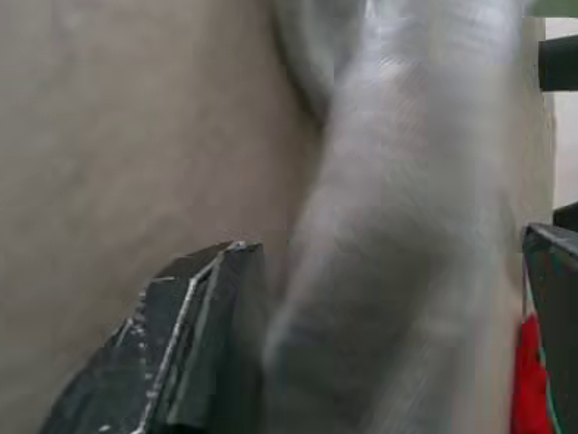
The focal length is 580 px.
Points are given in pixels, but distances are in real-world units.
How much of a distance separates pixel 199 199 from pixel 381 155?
30 mm

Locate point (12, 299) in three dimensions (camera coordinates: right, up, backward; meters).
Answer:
(-0.031, -0.009, -0.068)

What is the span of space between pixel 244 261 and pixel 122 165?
0.82 inches

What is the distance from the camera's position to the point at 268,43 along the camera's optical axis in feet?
0.36

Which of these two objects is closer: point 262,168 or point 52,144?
point 52,144

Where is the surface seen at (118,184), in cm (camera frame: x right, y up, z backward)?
(-2.3, 0.4, -7.9)

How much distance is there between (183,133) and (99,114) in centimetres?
1.6

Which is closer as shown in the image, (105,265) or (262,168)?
(105,265)

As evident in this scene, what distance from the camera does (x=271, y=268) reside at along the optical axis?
10.1 cm

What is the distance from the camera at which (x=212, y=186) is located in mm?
95

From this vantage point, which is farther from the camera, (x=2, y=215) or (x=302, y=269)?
(x=302, y=269)

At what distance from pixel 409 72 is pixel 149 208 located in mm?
50

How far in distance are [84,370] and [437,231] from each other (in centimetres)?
5.5

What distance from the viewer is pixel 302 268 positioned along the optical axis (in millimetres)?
92

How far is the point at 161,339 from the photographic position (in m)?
0.07

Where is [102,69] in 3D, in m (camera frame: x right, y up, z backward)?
(-0.024, 0.019, -0.078)

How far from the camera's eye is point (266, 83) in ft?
0.35

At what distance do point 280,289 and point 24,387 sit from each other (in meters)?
0.04

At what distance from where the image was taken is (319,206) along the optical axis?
0.09m

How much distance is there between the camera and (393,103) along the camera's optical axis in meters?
0.10

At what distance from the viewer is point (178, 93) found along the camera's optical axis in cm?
8.9
